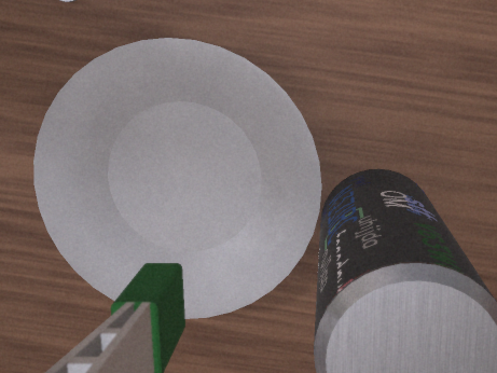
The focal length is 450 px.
Input: Can you confirm the jaws are lined up with the plate @ (178, 173) to within 2 inches?
Output: no
Input: Horizontally speaking, is the can @ (400, 291) right of the tool tip?
Output: yes
Input: distance gripper fingertips→the surface at (236, 343) in inches?
Output: 7.8 inches
Input: Along the gripper's pointing direction, would the plate @ (178, 173) lie beyond a 8.1 inches advance?
Output: no
